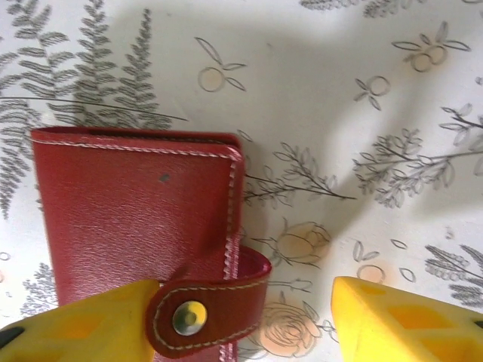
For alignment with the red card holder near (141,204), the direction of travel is left.
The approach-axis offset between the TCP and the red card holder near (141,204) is 1.3 centimeters.
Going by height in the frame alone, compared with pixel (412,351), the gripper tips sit higher.
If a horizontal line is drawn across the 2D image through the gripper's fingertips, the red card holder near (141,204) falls above it.
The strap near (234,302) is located 0.8 centimeters from the end effector's fingertips.
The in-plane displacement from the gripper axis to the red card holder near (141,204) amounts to 3.4 centimeters to the left and 2.5 centimeters up.
